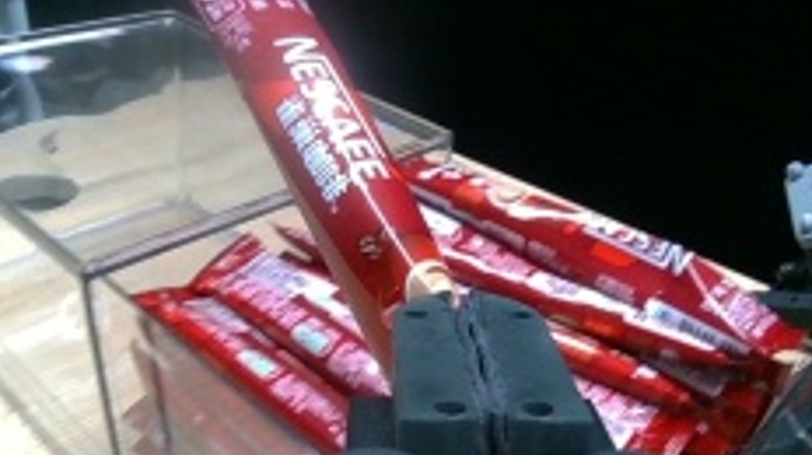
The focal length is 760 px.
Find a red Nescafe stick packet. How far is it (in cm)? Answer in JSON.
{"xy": [614, 257], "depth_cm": 23.2}
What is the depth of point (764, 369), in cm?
20.4
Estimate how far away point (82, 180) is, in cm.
38.0
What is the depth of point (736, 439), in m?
0.197
